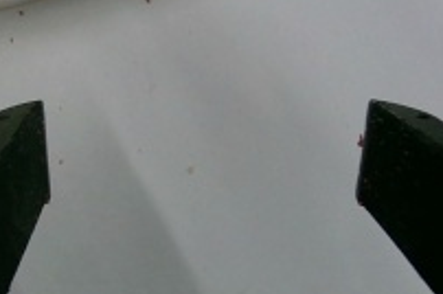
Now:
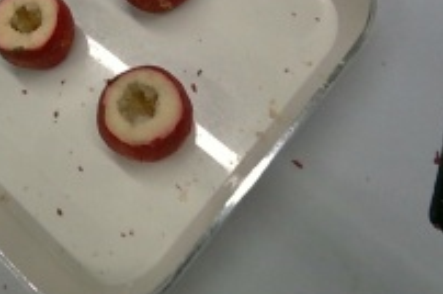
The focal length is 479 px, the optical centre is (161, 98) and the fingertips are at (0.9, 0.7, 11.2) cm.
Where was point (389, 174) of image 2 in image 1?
[206, 38]
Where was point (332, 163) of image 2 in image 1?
[170, 10]
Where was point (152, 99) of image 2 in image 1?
out of view
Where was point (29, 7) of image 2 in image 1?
out of view
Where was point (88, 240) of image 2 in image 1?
out of view
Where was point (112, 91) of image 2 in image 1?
out of view
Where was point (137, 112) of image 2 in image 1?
out of view
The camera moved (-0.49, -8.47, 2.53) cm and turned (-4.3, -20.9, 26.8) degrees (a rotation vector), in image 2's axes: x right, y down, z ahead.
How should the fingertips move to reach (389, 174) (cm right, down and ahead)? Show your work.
Match in image 1: (206, 38)
Lens distortion: small
Without the rotation = (206, 38) rotated by (4.3, 20.9, -26.8) degrees = (346, -64)
Disparity in y = -64 - 174 = -238 px
Pixels from centre = -64 - 98 = -162 px
Depth = (focal length * move down - pixels from centre * move ahead) / disparity = (479 * (-8.47) - (-162) * 2.53) / (-238) = (-4057.13 - (-409.86)) / (-238) = -3647.27 / (-238) = 15.3 cm
Right of the camera = (x - centre x) * depth / focal length = (389 - 161) * 15.3 / 479 = 7.3 cm
Down from the camera = (y - centre y) * depth / focal length = (174 - 98) * 15.3 / 479 = 2.4 cm
Offset = (right, down, depth) - fingertips = (7.3, 2.4, 15.3) - (0.9, 0.7, 11.2) = (6.4, 1.7, 4.1) cm
Would closing now pinch that exact spot? no
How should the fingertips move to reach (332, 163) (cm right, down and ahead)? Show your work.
Match in image 1: (170, 10)
Lens distortion: small
Without the rotation = (170, 10) rotated by (4.3, 20.9, -26.8) degrees = (294, -70)
Disparity in y = -70 - 163 = -233 px
Pixels from centre = -70 - 98 = -168 px
Depth = (focal length * move down - pixels from centre * move ahead) / disparity = (479 * (-8.47) - (-168) * 2.53) / (-233) = (-4057.13 - (-425.04)) / (-233) = -3632.09 / (-233) = 15.6 cm
Right of the camera = (x - centre x) * depth / focal length = (332 - 161) * 15.6 / 479 = 5.6 cm
Down from the camera = (y - centre y) * depth / focal length = (163 - 98) * 15.6 / 479 = 2.1 cm
Offset = (right, down, depth) - fingertips = (5.6, 2.1, 15.6) - (0.9, 0.7, 11.2) = (4.7, 1.4, 4.4) cm
Would closing now pinch that exact spot? no
